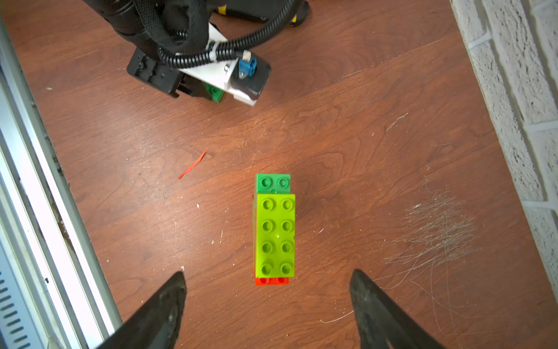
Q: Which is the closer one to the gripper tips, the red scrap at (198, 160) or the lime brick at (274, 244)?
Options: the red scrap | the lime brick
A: the lime brick
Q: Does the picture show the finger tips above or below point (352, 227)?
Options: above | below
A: below
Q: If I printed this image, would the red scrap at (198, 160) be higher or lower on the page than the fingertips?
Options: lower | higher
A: higher
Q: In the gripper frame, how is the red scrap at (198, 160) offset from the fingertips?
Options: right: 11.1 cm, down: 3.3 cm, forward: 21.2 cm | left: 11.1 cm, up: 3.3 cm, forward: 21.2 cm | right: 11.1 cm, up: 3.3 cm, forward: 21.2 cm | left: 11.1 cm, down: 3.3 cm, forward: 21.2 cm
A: left: 11.1 cm, down: 3.3 cm, forward: 21.2 cm
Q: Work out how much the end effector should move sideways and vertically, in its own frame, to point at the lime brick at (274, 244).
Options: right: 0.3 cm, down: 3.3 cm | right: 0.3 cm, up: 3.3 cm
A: right: 0.3 cm, down: 3.3 cm
